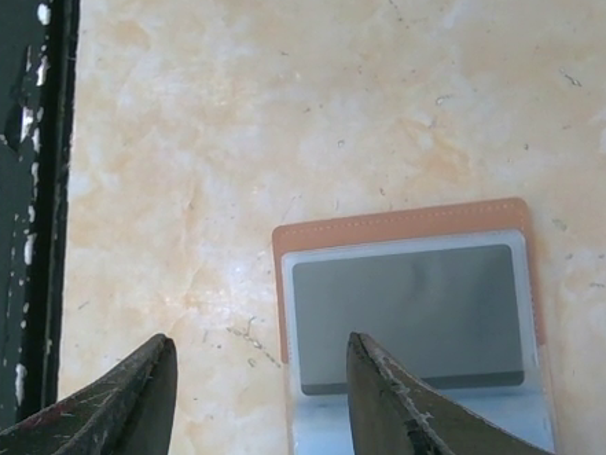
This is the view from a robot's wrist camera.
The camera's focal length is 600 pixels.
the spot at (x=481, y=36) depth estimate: 26 centimeters
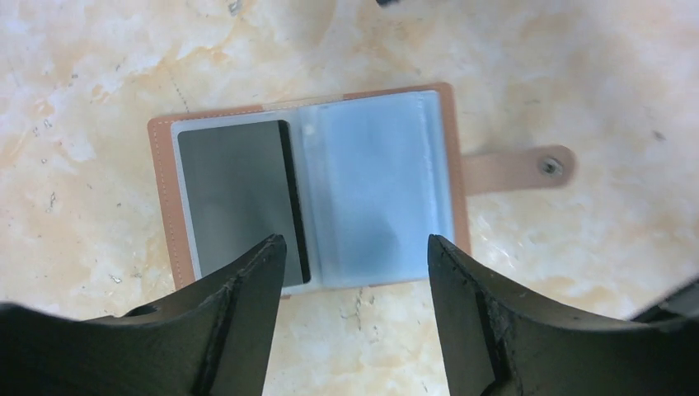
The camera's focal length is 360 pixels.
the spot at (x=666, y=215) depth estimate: 21 centimeters
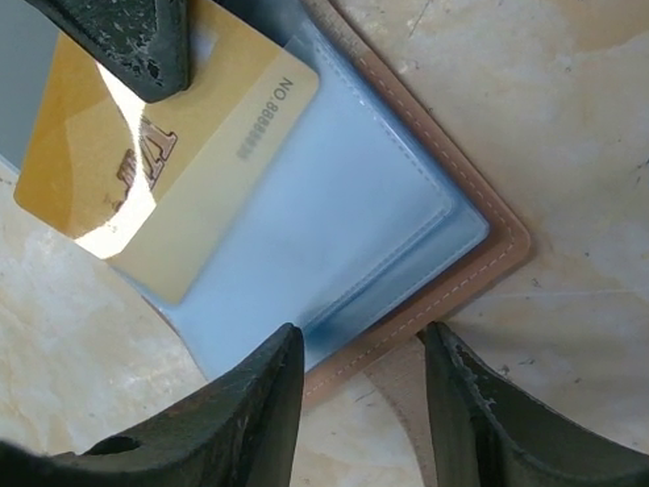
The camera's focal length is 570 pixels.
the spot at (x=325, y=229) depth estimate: 14 centimeters
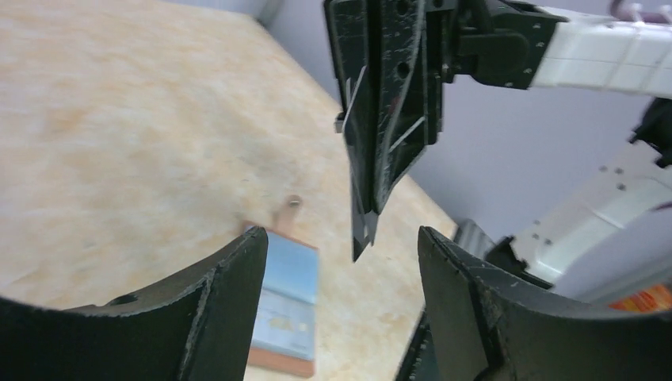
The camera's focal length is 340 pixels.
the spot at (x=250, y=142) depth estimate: 52 centimeters
